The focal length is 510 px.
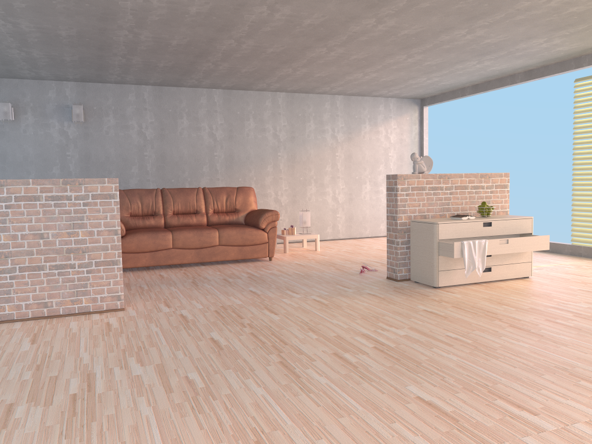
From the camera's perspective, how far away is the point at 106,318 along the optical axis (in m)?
3.85

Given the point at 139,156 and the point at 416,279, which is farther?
the point at 139,156

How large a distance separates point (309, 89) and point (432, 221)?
4.13 m

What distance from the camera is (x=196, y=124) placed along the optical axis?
7848 mm

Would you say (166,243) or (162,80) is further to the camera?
(162,80)

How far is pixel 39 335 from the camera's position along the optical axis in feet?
11.4

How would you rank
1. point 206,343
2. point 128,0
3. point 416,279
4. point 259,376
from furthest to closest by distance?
point 416,279
point 128,0
point 206,343
point 259,376

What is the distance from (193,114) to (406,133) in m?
3.84

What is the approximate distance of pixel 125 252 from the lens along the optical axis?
19.4 feet

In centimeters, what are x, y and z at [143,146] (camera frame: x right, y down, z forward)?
(-225, -111, 757)

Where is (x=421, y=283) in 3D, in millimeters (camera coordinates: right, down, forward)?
(1207, 594, 4945)

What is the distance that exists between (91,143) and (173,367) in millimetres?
5392

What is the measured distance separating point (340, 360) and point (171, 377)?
0.91 meters

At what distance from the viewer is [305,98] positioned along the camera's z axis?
8.48 m

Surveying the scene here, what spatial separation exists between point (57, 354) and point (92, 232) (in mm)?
1176

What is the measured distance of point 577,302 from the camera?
4.08 meters

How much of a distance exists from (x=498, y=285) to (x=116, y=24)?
427 cm

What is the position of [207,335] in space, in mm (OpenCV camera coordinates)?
(-580, 747, 3370)

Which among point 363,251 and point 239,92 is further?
point 239,92

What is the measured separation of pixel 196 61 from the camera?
6.15m

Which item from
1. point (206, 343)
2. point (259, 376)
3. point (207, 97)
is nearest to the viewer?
point (259, 376)

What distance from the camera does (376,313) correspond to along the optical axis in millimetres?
3846

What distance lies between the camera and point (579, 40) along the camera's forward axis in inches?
219
